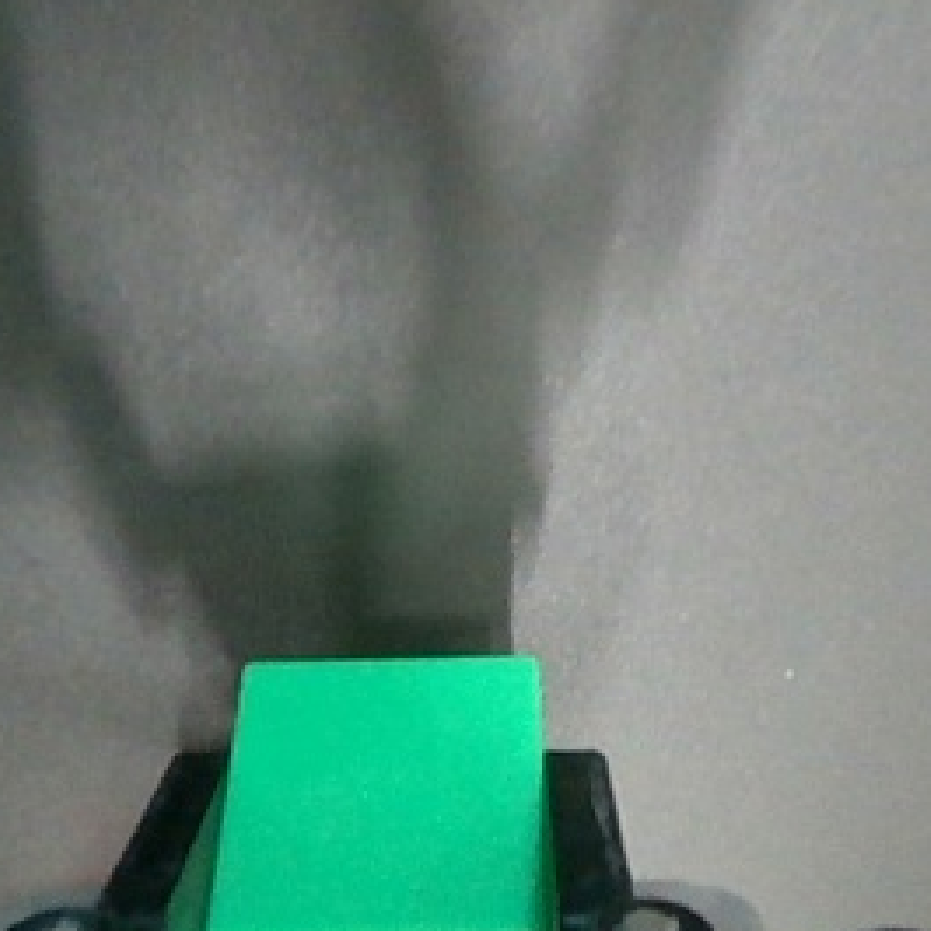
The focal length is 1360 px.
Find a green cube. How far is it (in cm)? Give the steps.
Pixel: (383, 922)
Edge pixels: (220, 874), (549, 866)
Span in the image = √((549 - 220)² + (874 - 866)²) = 329 px
Actual span ≈ 3.3 cm
Depth = focal length × actual span / span in the image = 1360 × 3.3 / 329 = 13.6 cm
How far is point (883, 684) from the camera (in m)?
0.19
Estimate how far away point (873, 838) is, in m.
0.22
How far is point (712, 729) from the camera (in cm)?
19.6
